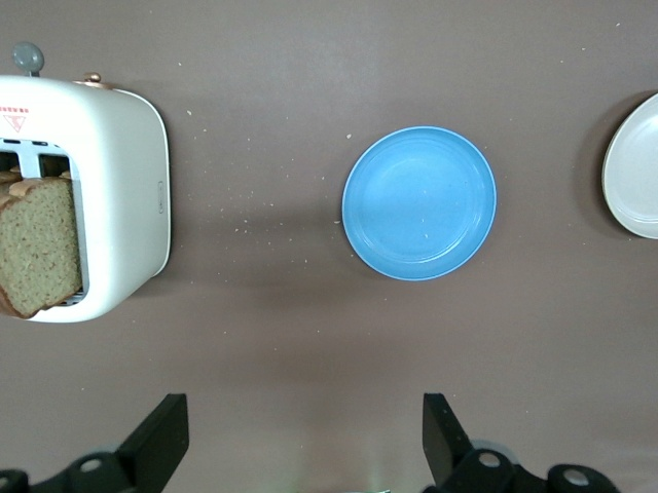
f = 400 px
> Taking the toaster as zero, is the gripper's sideways error toward the camera's right or left?
right
> If you had to point to where the toaster is, would you point left or right of centre?
left
